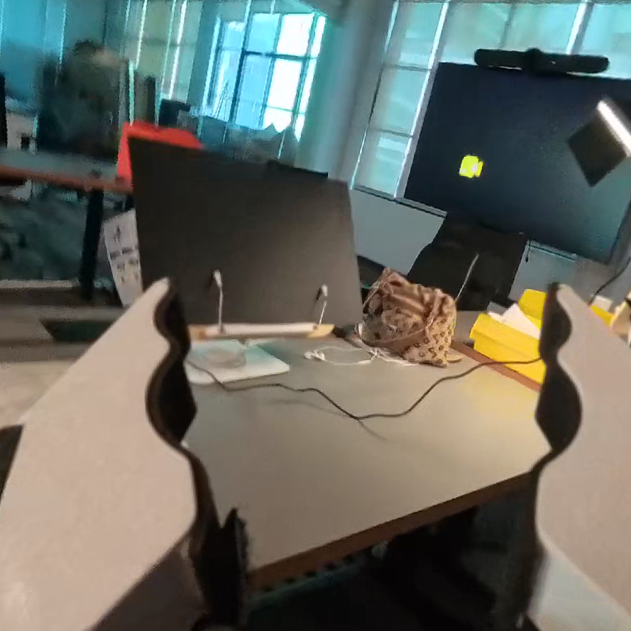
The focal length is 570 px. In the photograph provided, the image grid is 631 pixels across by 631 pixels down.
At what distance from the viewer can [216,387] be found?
3.109ft

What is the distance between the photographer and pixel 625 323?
1382 millimetres

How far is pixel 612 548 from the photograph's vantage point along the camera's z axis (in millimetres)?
66

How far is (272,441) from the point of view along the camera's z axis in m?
0.818

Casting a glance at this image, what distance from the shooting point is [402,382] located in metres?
1.169

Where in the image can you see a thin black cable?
[365, 417]

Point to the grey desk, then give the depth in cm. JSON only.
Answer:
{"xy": [354, 463], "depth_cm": 80.7}

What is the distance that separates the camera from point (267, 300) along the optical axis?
0.973m

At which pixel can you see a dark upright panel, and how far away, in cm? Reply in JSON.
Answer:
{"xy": [245, 240], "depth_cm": 96.8}

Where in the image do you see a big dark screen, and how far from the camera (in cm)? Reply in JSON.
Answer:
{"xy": [518, 160], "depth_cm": 353.1}

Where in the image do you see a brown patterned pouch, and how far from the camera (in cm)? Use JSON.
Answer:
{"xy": [410, 319], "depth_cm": 132.6}

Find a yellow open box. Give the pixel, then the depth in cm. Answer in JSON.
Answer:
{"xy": [505, 333], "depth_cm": 139.3}
